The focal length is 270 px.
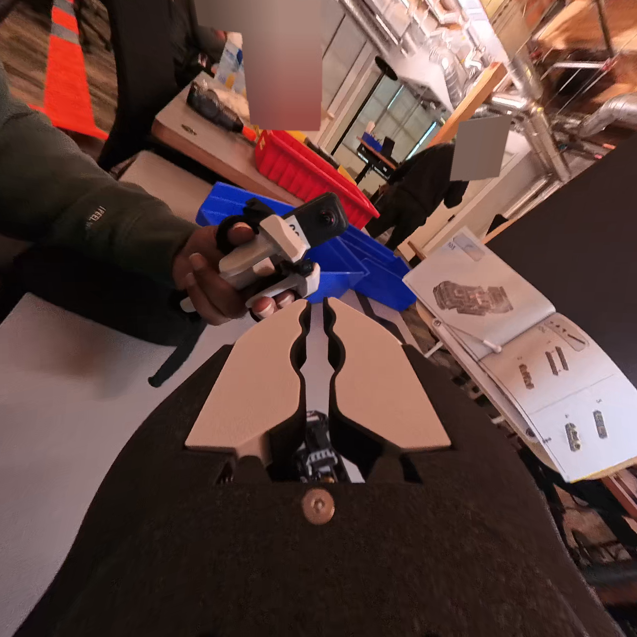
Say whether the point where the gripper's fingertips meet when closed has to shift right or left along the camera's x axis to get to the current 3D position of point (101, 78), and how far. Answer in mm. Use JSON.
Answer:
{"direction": "left", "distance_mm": 2005}

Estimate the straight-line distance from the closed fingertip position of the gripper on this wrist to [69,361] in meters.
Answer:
0.243

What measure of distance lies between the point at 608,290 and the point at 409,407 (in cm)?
46.6

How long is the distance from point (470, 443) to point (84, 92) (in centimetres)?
246.8

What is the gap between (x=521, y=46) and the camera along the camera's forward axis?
3.021 meters

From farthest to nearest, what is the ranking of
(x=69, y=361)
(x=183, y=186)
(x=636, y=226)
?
(x=183, y=186), (x=636, y=226), (x=69, y=361)

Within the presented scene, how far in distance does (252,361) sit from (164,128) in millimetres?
706

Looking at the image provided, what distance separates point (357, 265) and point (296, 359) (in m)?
0.541

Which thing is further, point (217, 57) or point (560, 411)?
point (217, 57)

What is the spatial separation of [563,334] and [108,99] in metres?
3.416

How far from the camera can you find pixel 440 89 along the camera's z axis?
4.632 meters

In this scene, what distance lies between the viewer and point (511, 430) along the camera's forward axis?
2.631 metres

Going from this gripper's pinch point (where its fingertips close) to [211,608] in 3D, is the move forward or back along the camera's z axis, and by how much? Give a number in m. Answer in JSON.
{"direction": "back", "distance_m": 0.106}

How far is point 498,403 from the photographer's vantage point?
1.245 ft

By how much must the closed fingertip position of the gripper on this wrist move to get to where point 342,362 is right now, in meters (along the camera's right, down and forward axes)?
(0.008, 0.023, -0.056)

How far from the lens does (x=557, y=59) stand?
3.267 meters

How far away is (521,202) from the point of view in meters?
4.679

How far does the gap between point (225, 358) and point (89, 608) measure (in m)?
0.059

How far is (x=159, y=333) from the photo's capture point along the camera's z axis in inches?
11.52

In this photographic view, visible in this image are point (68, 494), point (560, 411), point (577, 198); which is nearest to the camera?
point (68, 494)

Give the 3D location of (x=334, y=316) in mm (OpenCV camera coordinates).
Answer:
(7, -1, 112)

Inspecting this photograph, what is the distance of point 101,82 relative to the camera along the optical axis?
7.906ft

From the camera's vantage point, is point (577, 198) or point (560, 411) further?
point (577, 198)

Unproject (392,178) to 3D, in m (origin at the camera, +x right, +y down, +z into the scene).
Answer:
(0.557, -1.055, 2.016)

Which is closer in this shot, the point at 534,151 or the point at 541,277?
the point at 541,277

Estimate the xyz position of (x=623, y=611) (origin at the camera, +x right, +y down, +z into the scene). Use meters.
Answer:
(1.361, 1.308, 1.194)

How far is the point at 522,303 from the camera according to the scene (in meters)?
0.386
